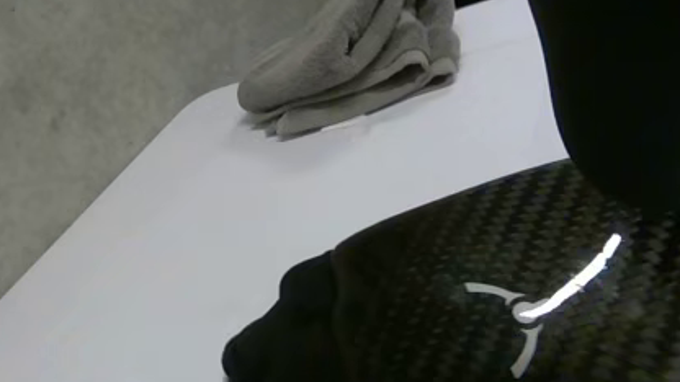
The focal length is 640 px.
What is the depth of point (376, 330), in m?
0.151
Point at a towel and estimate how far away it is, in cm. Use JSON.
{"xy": [383, 43], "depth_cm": 60.4}
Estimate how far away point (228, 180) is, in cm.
64.4
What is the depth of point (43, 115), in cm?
78.0
